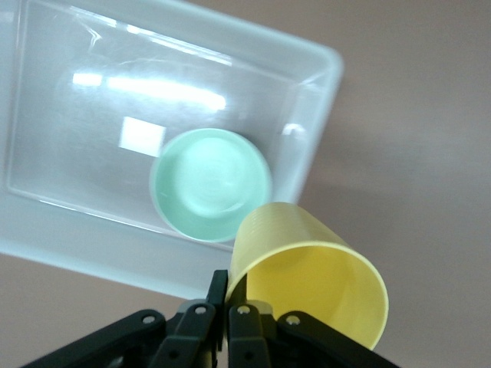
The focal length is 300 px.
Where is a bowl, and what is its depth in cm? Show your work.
Pixel: (208, 183)
Endpoints: (168, 224), (248, 141)
Size in pixels = √((248 - 168)² + (224 - 141)²) = 115 px
Physical size ≈ 13.0 cm
Distance = focal length × physical size / size in pixels = 300 × 13.0 / 115 = 33.9 cm
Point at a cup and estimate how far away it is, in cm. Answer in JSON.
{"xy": [311, 277], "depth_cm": 20.8}
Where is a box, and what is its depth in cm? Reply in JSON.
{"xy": [46, 231], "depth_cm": 29.1}
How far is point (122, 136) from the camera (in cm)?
32.6
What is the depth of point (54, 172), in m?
0.33
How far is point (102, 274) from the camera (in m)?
0.26
